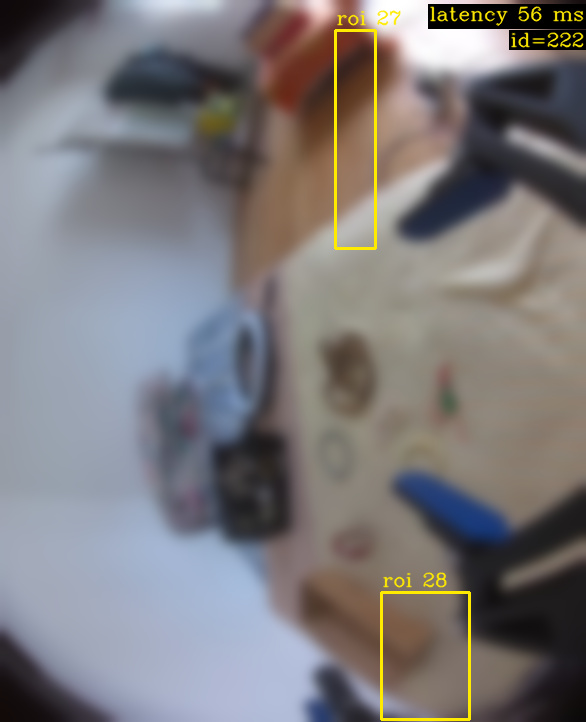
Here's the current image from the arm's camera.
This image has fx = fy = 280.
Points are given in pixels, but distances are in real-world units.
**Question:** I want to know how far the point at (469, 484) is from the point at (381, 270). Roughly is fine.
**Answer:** 11 in

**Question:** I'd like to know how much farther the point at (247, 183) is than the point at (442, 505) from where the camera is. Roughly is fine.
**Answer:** 65 in

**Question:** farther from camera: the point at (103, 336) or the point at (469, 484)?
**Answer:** the point at (103, 336)

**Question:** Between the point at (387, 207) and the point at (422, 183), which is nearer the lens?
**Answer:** the point at (422, 183)

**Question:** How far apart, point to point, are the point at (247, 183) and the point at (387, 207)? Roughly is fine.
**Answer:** 73 in

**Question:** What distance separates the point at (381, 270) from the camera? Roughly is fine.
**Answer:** 14 in

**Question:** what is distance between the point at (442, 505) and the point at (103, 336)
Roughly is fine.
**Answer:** 71 in

